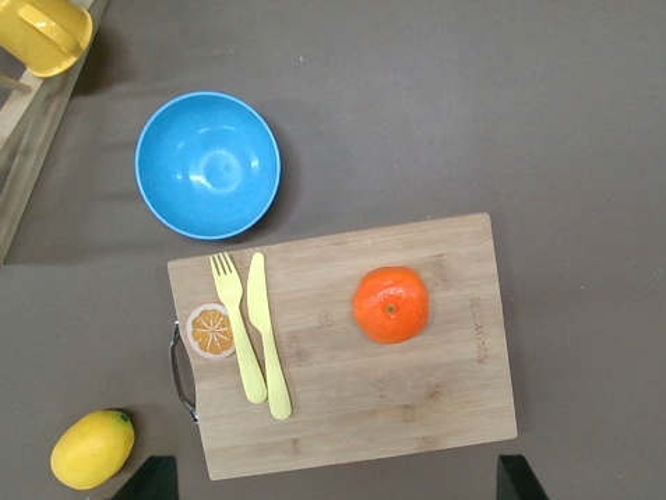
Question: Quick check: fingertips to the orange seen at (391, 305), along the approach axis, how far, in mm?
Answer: About 327 millimeters along the axis.

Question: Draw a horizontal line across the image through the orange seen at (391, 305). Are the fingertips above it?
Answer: No.

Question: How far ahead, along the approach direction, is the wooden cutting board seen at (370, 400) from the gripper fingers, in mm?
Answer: 388 millimeters along the approach axis.

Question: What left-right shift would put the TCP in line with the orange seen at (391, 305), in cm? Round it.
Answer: Estimate: 3 centimeters to the right.

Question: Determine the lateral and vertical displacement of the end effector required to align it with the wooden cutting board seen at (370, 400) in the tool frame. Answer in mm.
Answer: Move the gripper 7 millimeters to the right and 114 millimeters down.

